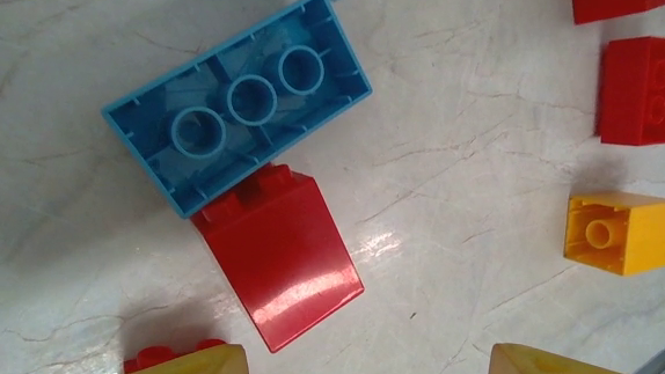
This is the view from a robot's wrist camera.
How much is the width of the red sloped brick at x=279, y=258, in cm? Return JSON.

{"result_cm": 3}

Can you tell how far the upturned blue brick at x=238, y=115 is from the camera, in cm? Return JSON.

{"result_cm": 12}

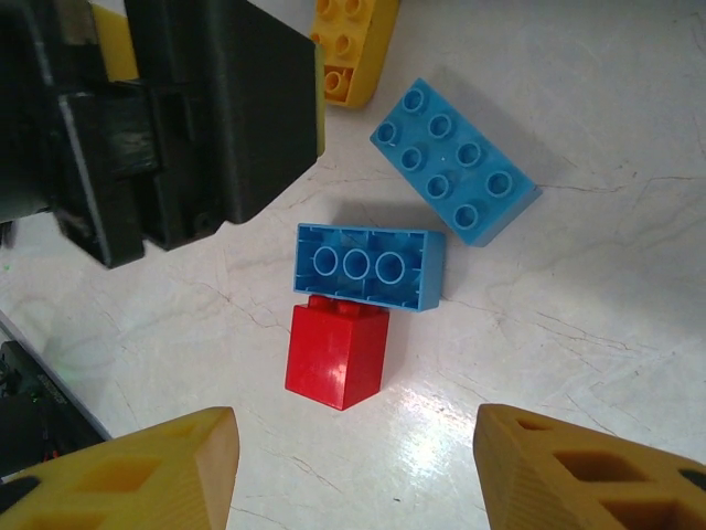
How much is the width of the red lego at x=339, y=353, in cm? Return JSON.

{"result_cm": 4}

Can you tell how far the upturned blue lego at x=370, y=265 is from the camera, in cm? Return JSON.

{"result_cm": 18}

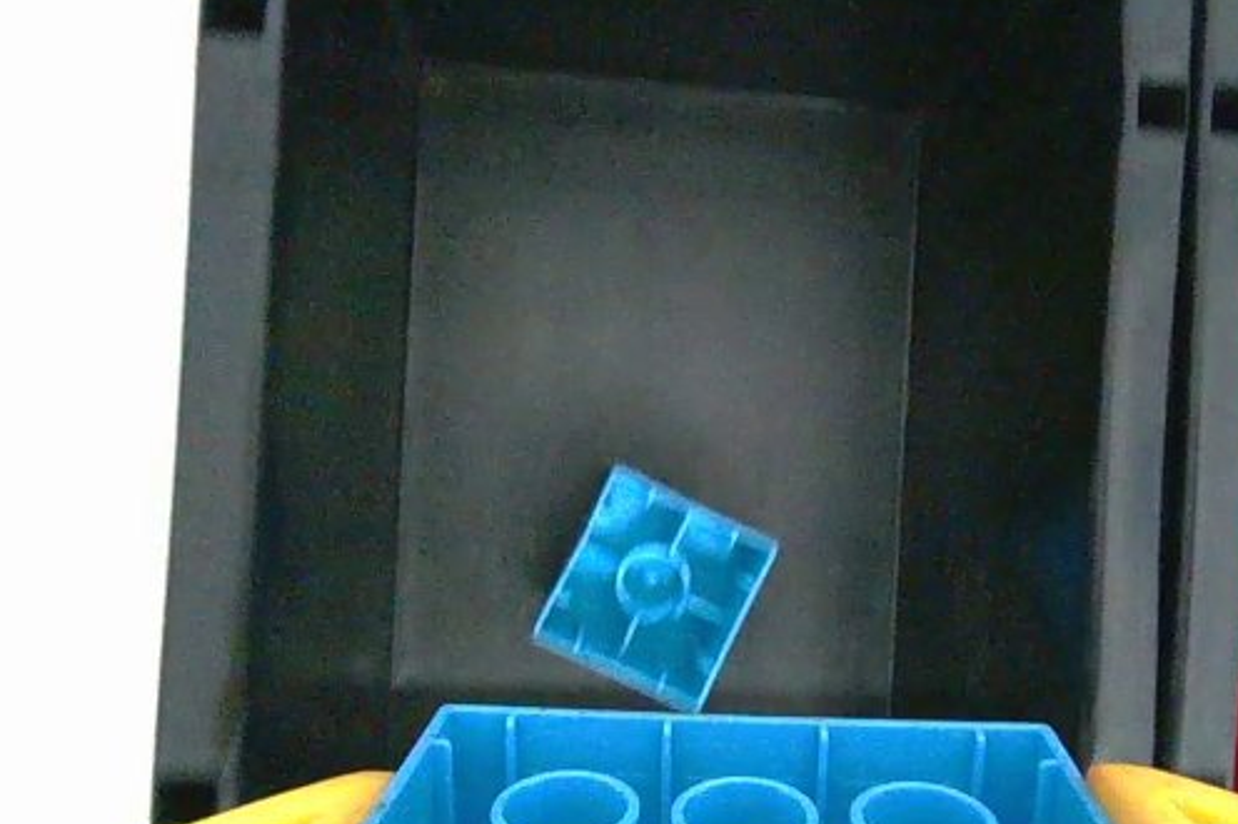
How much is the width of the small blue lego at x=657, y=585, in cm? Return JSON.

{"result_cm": 3}

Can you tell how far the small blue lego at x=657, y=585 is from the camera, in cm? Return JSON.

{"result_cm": 17}

